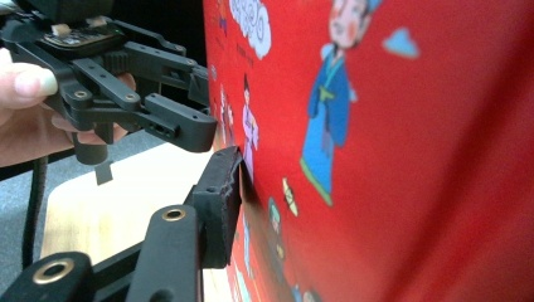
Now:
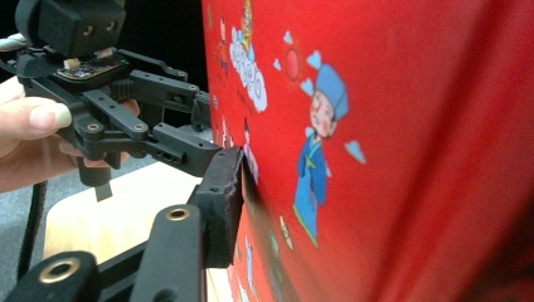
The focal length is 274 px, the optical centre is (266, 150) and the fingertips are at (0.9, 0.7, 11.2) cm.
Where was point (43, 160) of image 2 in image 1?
[38, 135]
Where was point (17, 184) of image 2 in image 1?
[12, 159]
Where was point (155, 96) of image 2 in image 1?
[151, 70]
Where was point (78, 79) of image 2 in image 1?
[67, 46]
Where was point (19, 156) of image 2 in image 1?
[13, 130]
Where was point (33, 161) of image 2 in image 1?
[28, 136]
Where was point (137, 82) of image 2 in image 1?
[132, 54]
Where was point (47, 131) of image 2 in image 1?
[33, 99]
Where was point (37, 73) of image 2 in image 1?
[23, 38]
